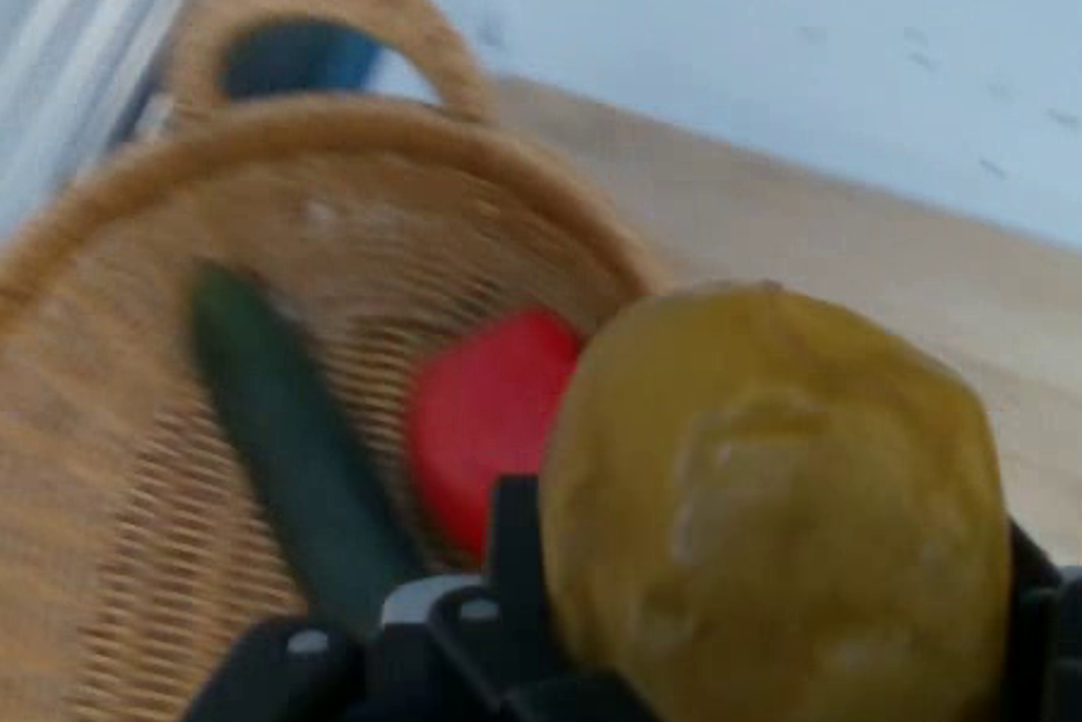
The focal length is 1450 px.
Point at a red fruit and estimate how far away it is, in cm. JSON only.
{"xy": [498, 405], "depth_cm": 41.1}
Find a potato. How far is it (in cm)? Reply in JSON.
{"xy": [780, 525], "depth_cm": 13.4}
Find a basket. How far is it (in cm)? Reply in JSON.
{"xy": [8, 516], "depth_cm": 49.0}
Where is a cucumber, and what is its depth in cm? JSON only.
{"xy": [296, 444], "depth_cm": 44.8}
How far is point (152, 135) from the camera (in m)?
0.488
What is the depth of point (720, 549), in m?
0.133
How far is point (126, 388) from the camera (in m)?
0.510
